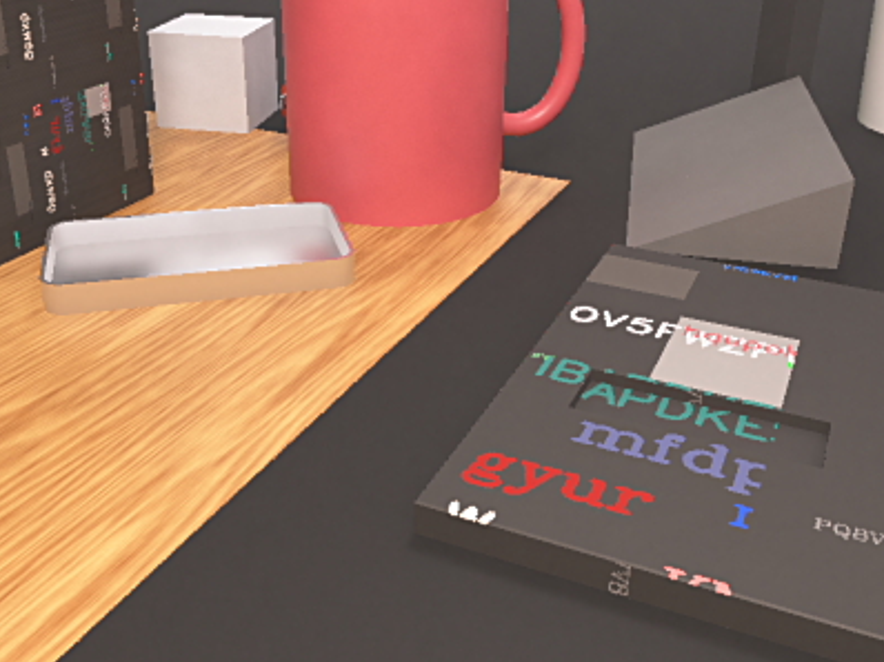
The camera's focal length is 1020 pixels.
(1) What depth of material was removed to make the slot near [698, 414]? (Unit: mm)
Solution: Roughly 4mm.
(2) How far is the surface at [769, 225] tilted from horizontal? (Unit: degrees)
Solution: Roughly 90°.
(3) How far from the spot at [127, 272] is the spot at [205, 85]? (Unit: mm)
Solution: Roughly 175mm.
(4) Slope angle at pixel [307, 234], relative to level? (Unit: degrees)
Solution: Roughly 2°.
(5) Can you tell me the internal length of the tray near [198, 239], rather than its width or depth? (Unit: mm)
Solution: Roughly 99mm.
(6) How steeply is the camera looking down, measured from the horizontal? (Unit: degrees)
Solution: Roughly 28°.
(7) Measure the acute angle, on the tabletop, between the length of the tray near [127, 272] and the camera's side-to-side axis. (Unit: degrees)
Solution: Roughly 16°.
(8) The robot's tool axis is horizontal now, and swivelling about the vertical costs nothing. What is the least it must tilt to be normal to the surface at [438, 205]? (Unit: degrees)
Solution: Roughly 0°.
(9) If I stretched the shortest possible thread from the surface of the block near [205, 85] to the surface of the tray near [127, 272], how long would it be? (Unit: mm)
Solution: Roughly 130mm.
